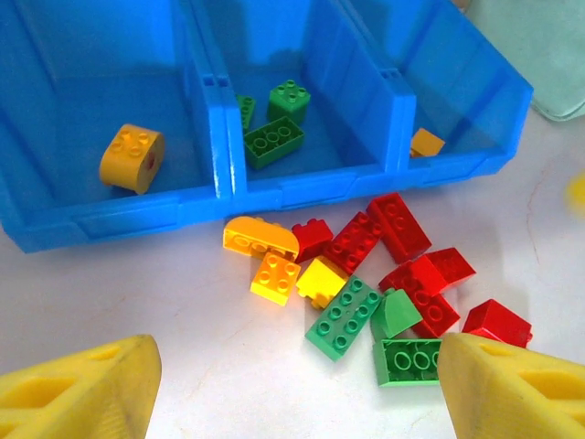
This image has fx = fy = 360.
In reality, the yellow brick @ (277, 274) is 3.0 cm wide.
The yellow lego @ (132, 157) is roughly 5.0 cm across.
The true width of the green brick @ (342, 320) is 3.0 cm.
